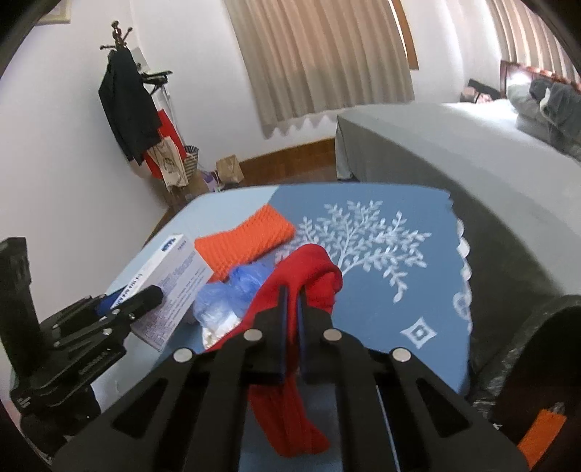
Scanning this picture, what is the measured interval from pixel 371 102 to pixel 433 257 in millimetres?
2012

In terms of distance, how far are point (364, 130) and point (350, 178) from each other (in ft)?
1.752

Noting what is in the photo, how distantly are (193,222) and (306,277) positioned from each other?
40.0 cm

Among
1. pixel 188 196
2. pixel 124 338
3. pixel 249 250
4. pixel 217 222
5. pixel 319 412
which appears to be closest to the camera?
pixel 124 338

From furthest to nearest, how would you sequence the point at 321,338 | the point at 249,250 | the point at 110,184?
the point at 110,184, the point at 249,250, the point at 321,338

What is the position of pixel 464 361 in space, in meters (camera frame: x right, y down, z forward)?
(0.150, 0.107, 0.126)

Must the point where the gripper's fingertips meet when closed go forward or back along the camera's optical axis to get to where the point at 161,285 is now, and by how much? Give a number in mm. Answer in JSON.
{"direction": "forward", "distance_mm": 39}

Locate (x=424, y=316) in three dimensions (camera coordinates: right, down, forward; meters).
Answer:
(0.125, 0.073, 0.174)

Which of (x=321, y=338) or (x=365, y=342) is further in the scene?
(x=365, y=342)

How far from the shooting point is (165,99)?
1.455m

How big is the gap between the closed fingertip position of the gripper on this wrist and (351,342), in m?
0.059

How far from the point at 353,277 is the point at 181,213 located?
45.7 centimetres

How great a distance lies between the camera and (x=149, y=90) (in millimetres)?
1010

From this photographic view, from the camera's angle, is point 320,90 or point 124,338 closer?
point 124,338

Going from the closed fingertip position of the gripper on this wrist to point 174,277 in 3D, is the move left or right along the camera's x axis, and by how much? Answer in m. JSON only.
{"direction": "left", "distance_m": 0.107}

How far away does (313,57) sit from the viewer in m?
1.443

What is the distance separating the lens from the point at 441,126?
0.741m

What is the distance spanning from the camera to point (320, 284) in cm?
13.5

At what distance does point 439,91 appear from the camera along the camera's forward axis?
1623 millimetres

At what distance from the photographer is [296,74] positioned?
153.8 centimetres

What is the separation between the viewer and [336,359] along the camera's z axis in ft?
0.227

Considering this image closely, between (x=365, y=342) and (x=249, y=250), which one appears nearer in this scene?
(x=365, y=342)

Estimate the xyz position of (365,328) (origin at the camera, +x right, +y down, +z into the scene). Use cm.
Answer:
(6.8, 8.3, 18.5)

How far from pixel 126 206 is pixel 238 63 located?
147.8cm

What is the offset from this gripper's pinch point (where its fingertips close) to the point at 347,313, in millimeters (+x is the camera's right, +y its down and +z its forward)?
(53, 37, 74)

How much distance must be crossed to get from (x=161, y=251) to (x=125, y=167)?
58.00 inches

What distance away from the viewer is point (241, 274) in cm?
19.4
